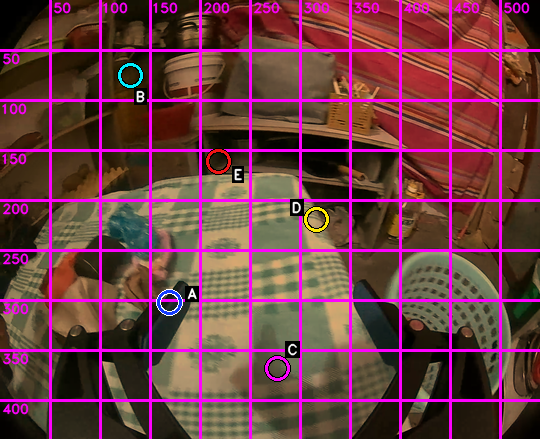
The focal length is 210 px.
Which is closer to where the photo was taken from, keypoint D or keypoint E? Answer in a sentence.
That's keypoint D.
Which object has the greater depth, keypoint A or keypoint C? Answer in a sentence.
Keypoint C lies farther out.
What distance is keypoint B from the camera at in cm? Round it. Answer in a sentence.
It's roughly 60 cm from the lens.
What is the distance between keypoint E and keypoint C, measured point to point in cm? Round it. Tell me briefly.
82 cm
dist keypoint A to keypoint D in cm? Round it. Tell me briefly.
29 cm or so.
